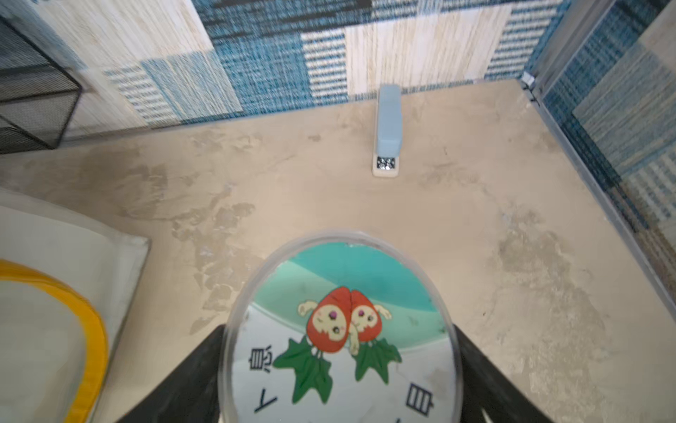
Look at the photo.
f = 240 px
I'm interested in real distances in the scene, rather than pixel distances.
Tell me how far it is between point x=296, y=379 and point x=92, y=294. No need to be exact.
Around 33 centimetres.
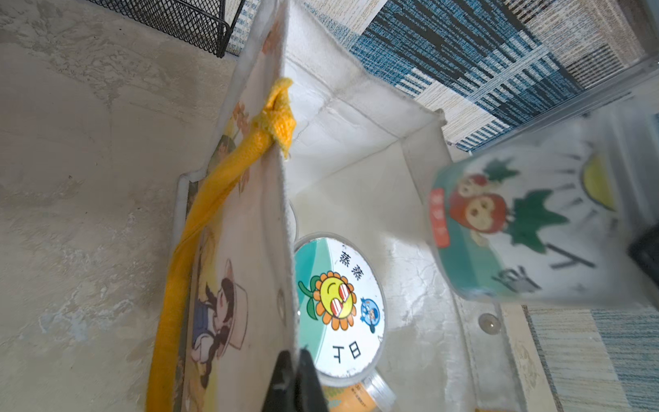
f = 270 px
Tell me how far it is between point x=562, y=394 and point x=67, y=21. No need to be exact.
Around 107 centimetres.
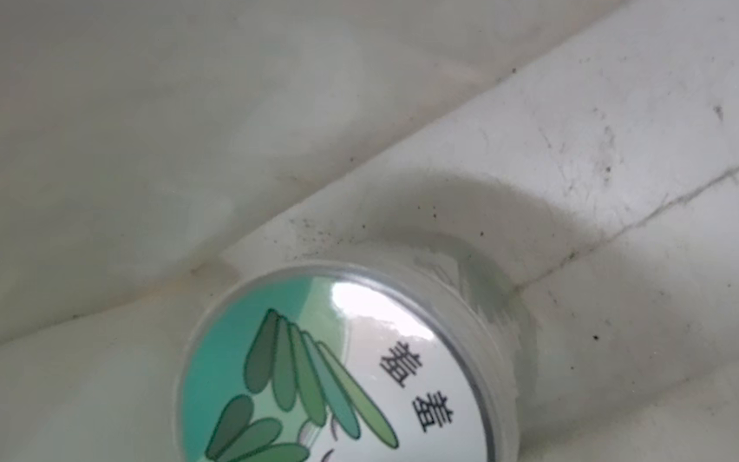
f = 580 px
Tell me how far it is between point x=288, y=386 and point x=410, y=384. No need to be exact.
Around 3 centimetres.
